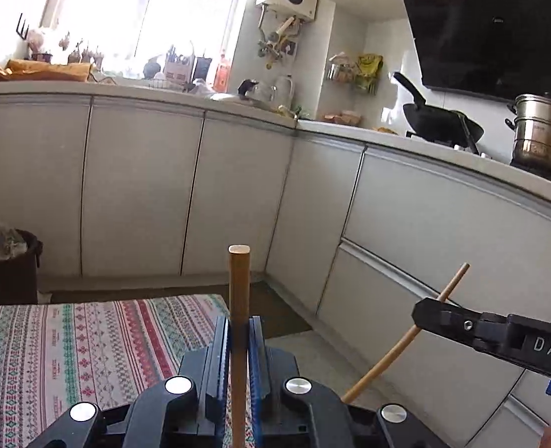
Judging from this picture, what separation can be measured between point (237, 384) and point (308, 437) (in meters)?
0.066

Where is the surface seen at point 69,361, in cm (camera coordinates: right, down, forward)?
(-31.0, 20.6, 35.6)

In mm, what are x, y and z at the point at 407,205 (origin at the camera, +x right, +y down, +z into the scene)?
(389, -60, 849)

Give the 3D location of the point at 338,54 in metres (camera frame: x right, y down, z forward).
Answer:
(0.377, -0.965, 1.537)

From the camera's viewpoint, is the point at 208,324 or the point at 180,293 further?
the point at 180,293

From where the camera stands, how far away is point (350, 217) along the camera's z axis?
103.4 centimetres

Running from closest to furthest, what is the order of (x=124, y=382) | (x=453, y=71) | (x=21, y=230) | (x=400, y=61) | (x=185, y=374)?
(x=185, y=374) < (x=124, y=382) < (x=21, y=230) < (x=453, y=71) < (x=400, y=61)

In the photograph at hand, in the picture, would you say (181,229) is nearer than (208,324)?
No

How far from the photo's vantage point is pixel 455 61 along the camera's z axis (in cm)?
105.1

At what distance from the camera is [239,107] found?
111.1cm

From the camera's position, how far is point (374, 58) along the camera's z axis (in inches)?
60.43

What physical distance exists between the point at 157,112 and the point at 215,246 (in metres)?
0.594

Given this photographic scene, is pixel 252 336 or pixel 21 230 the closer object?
pixel 252 336

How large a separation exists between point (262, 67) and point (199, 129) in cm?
85.8

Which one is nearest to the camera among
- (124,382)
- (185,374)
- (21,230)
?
(185,374)

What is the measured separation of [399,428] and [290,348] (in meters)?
1.071

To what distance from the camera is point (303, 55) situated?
165.8cm

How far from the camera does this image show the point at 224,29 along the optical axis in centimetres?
156.8

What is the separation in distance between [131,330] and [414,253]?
0.748m

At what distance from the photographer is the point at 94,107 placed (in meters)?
0.828

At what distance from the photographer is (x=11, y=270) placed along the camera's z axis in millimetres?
604

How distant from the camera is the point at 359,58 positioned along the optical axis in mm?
1617

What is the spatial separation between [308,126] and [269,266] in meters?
0.652
